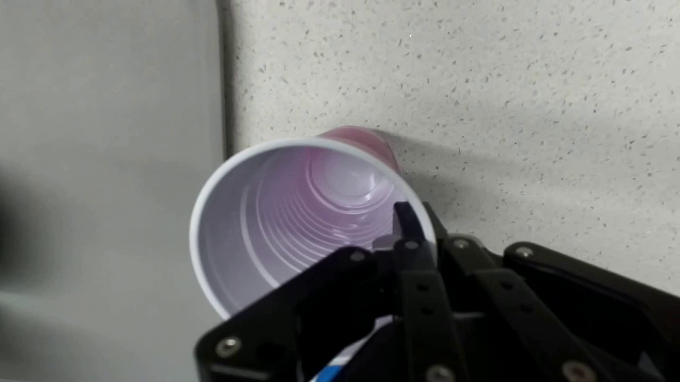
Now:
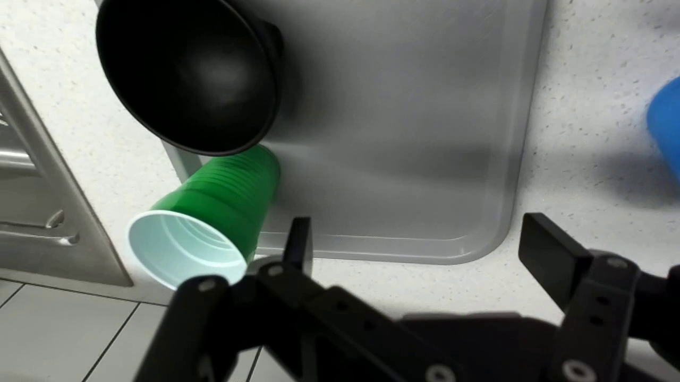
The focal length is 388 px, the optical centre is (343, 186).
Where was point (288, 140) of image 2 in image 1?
[5, 287]
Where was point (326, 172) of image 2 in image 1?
[48, 322]
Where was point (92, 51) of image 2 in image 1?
out of view
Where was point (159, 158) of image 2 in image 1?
out of view
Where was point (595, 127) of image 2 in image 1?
hidden
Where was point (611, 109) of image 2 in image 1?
hidden
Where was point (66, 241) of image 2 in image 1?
out of view
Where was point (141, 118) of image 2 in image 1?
out of view
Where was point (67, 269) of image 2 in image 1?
out of view
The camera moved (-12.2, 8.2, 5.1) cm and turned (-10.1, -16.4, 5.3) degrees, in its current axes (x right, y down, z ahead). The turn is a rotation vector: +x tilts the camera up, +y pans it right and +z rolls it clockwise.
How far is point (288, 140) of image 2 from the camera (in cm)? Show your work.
Same point in image 1: (5, 287)
Lens distortion: small
Without the rotation = (5, 287) rotated by (10.1, 16.4, -5.3) degrees = (177, 226)
Shift in x = 177 - 288 = -111 px
Pixels from centre = 177 - 343 = -166 px
Depth = (focal length * move right - pixels from centre * move ahead) / shift = (388 * (-12.2) - (-166) * 5.1) / (-111) = (-4733.6 - (-846.6)) / (-111) = -3887 / (-111) = 35.0 cm
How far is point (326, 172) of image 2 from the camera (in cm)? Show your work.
Same point in image 1: (48, 322)
Lens distortion: small
Without the rotation = (48, 322) rotated by (10.1, 16.4, -5.3) degrees = (211, 252)
Shift in x = 211 - 326 = -115 px
Pixels from centre = 211 - 343 = -132 px
Depth = (focal length * move right - pixels from centre * move ahead) / shift = (388 * (-12.2) - (-132) * 5.1) / (-115) = (-4733.6 - (-673.2)) / (-115) = -4060.4 / (-115) = 35.3 cm
